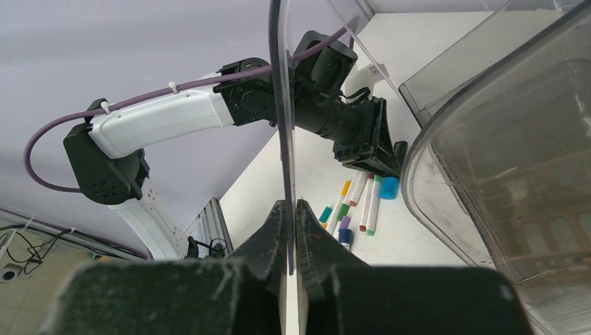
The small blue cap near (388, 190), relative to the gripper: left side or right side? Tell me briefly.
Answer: right
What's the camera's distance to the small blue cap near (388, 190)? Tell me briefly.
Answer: 477 mm, roughly.
